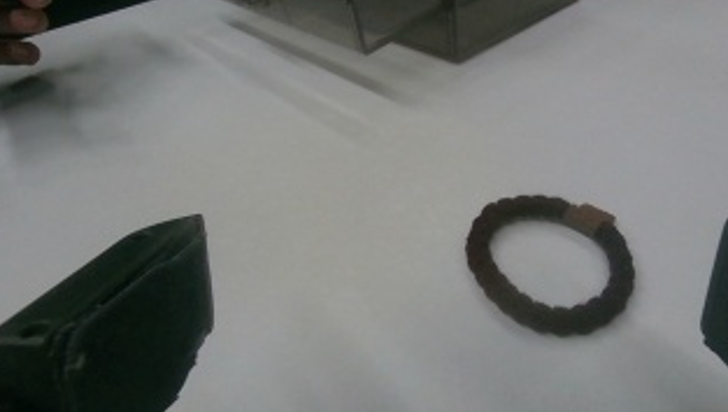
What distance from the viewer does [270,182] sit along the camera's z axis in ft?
0.84

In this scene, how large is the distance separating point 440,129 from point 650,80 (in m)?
0.12

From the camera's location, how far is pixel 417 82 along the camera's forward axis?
30.9 cm

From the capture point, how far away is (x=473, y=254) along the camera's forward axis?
0.616 feet

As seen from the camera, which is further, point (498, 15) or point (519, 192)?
point (498, 15)

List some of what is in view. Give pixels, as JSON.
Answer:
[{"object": "band", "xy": [550, 266]}]

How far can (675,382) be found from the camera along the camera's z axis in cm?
14.2

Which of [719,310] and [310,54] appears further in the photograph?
[310,54]

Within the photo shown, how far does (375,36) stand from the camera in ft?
0.90

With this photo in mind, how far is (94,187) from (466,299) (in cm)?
21.0

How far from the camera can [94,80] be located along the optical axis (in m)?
0.39

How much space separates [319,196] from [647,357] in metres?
0.15

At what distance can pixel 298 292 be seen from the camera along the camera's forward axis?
19.7 centimetres

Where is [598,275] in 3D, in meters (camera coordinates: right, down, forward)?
(0.085, 0.025, 0.176)

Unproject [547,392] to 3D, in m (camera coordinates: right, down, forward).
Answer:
(0.055, 0.056, 0.148)

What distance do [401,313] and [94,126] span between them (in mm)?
256

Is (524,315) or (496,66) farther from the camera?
(496,66)

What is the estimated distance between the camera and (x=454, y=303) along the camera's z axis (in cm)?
17.9
